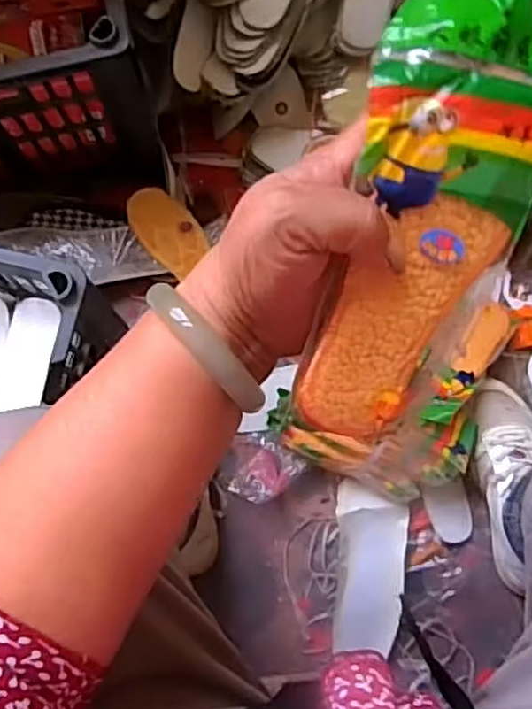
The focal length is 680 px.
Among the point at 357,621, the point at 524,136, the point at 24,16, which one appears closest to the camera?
the point at 524,136

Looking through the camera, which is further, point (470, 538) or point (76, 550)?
point (470, 538)

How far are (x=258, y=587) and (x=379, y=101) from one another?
64.6 centimetres

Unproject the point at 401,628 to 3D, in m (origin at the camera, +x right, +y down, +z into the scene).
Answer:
(0.152, 0.310, 0.766)

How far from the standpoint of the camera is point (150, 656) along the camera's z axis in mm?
402

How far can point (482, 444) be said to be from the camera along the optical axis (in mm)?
772

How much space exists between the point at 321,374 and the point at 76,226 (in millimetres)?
602

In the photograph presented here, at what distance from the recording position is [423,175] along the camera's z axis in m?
0.276

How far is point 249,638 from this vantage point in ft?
2.589

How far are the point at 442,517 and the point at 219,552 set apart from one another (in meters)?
0.261

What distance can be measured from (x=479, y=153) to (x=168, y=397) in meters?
0.156

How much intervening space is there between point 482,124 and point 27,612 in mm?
264

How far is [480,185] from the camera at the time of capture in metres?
0.277

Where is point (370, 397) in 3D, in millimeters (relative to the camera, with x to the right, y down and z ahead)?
(47, 21, 318)

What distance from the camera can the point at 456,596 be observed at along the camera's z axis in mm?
780

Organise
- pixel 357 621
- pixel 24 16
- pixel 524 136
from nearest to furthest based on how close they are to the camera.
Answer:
1. pixel 524 136
2. pixel 357 621
3. pixel 24 16

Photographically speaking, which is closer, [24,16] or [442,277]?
[442,277]

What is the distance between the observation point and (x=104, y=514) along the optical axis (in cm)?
27.8

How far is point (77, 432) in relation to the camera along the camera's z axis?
0.287 meters

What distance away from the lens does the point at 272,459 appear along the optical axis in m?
0.792

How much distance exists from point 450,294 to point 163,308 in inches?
4.91

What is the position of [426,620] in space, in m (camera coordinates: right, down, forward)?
(0.181, 0.304, 0.773)

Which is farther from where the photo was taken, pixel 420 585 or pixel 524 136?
pixel 420 585
